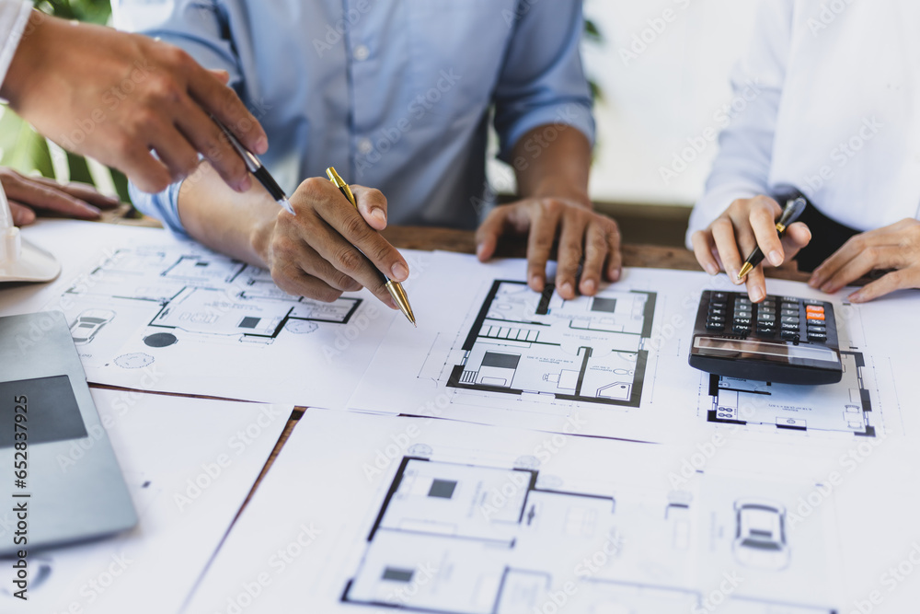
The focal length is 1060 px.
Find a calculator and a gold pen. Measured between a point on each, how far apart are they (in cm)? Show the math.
Calculator: at (765, 338), depth: about 78.5 cm
Gold pen: at (390, 283), depth: about 80.5 cm
Difference across the image: about 28.3 cm
Depth difference = 80.5 - 78.5 = 2.0 cm
Straight-line distance = sqrt(difference across the image^2 + depth difference^2) = sqrt(28.3^2 + 2.0^2) = 28.4 cm
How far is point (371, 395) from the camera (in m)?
0.758
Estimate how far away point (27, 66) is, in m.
0.671
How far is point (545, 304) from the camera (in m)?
0.882
